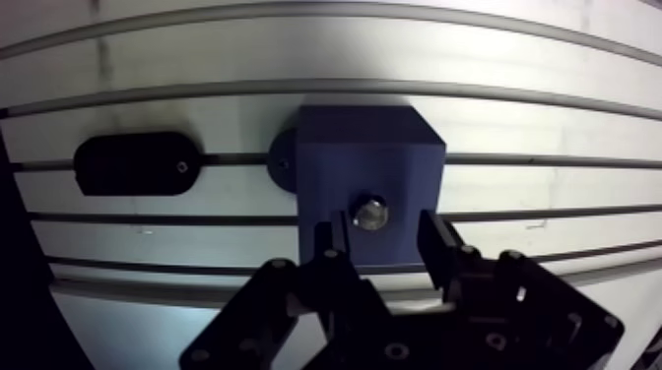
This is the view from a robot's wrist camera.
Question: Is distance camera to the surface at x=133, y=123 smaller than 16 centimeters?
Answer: no

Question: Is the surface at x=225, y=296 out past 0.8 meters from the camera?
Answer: no

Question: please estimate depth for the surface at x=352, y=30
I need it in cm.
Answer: 21.7 centimeters

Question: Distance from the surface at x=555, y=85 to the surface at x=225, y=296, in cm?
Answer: 31.6 centimeters

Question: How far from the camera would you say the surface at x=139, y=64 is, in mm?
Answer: 222 millimeters

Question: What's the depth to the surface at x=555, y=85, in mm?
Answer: 230 millimeters

